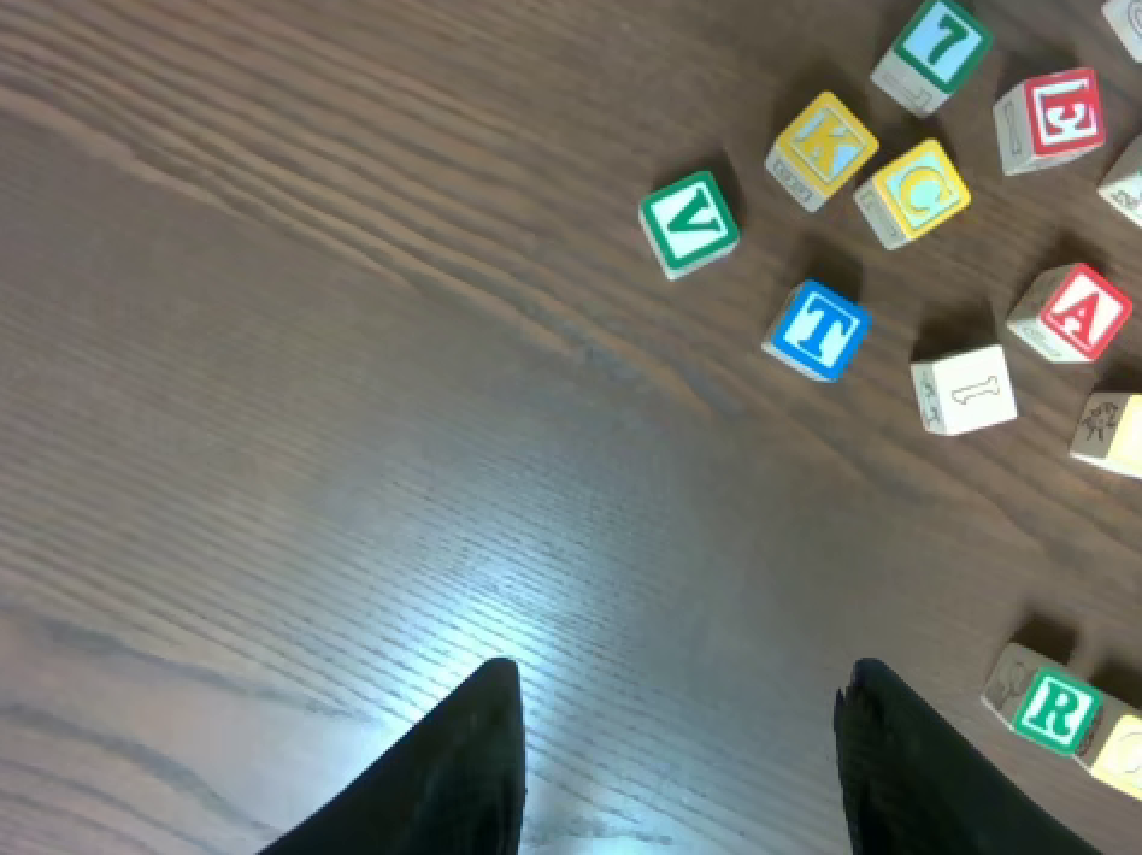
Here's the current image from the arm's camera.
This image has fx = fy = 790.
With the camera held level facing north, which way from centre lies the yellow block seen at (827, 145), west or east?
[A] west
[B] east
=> B
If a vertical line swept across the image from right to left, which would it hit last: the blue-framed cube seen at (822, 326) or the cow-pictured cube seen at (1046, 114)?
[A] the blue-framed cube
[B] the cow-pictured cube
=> A
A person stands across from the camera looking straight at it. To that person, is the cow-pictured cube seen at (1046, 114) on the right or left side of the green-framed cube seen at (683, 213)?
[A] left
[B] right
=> A
